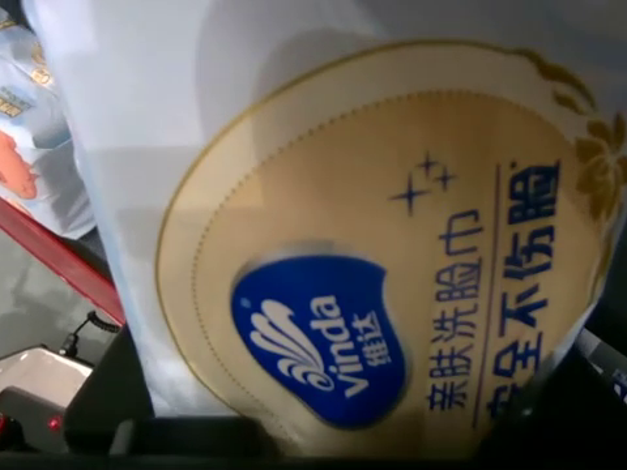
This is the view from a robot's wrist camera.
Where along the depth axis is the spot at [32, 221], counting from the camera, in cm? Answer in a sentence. The distance from the camera to the spot at [32, 221] is 30.8 centimetres.
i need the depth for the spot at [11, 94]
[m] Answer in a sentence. The spot at [11, 94] lies at roughly 0.218 metres from the camera.
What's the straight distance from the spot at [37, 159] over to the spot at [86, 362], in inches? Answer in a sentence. A string stretched from the spot at [37, 159] to the spot at [86, 362] would measure 33.1 inches.
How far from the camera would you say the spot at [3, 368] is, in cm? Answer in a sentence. Measured from the camera, the spot at [3, 368] is 85.0 centimetres away.
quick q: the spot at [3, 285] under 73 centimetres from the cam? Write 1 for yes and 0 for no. 0
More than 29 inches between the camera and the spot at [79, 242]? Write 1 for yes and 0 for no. 0
